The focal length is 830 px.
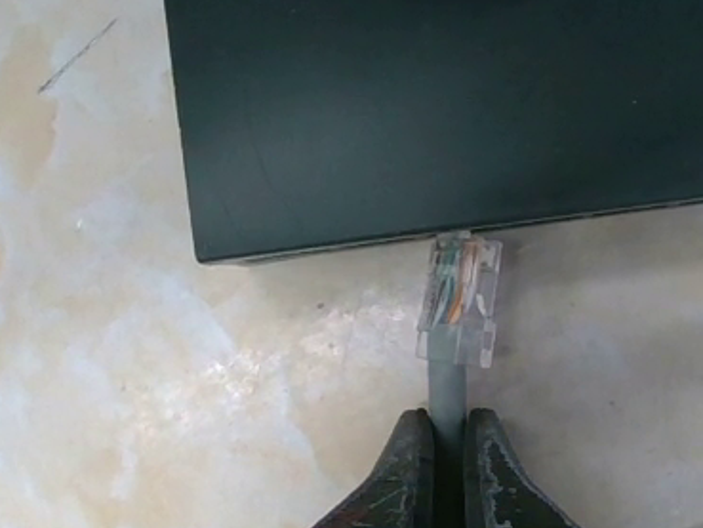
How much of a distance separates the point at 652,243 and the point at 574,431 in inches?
1.47

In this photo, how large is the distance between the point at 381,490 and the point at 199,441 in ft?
0.213

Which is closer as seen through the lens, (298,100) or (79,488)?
(298,100)

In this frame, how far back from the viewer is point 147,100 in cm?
16.3

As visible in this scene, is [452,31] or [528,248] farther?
[528,248]

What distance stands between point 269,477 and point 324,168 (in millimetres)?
61

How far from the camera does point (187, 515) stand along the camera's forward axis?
0.158 metres

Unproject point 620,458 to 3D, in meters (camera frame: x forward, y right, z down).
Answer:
(0.144, 0.049, 0.036)

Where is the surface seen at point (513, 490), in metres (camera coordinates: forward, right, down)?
(0.100, 0.020, 0.028)

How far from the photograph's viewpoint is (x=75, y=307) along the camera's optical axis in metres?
0.163

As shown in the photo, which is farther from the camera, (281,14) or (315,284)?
(315,284)

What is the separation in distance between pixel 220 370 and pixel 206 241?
34 mm

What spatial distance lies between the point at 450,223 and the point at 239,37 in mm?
44

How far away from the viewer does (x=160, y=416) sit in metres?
0.160

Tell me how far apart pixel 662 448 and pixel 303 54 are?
0.092 m

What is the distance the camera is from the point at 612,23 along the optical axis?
0.123 metres

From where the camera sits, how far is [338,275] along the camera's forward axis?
15.5 centimetres

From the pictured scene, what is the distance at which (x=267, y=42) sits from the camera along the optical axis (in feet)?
0.436

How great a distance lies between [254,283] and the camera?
15.7 cm

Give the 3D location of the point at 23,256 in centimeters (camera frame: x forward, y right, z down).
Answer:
(16.6, -6.0, -0.1)

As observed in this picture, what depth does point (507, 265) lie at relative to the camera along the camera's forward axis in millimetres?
149
